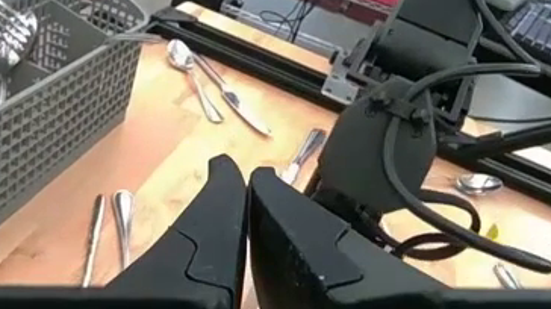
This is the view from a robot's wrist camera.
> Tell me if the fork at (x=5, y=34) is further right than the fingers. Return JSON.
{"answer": false}
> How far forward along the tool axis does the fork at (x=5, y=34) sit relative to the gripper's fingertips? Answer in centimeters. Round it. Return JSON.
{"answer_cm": 34}
